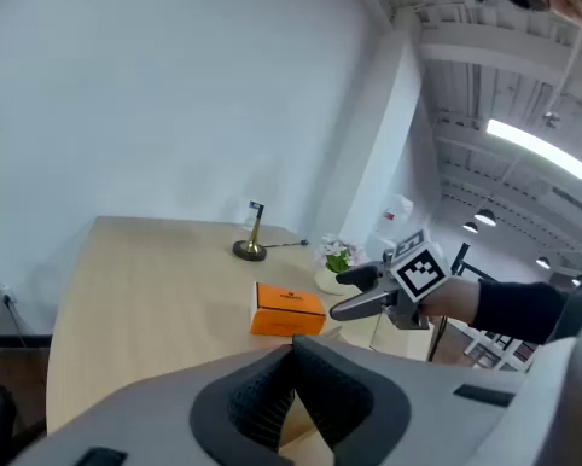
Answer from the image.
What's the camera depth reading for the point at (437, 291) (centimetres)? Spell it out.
Twenty-two centimetres.
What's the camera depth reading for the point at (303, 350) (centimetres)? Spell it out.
Nine centimetres.
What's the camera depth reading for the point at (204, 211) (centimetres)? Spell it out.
Seventy-five centimetres.
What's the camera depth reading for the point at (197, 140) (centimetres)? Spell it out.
Sixty-three centimetres.
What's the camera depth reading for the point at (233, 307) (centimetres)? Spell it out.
Thirty-seven centimetres.
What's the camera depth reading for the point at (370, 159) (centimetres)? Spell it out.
Ninety-five centimetres.
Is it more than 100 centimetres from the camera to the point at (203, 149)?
No.
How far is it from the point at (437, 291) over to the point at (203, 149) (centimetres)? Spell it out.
Eighty-three centimetres.
